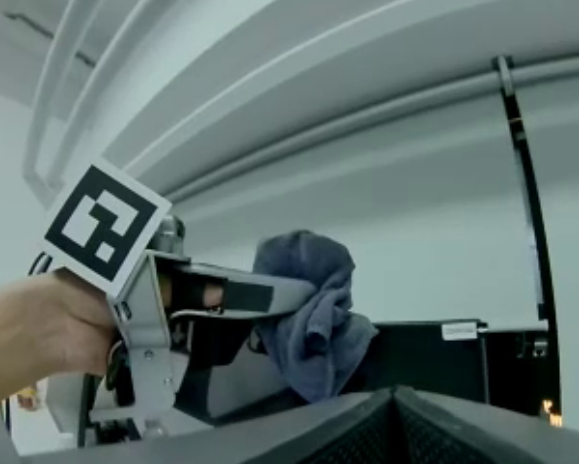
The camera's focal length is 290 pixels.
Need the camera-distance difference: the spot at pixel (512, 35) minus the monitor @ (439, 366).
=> 27.6 centimeters
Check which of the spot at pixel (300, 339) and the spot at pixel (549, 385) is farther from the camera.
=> The spot at pixel (549, 385)
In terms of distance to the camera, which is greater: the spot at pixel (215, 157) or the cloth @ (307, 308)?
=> The spot at pixel (215, 157)
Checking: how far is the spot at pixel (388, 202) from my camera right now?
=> 66.9 centimeters
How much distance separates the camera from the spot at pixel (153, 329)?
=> 17.9 centimeters
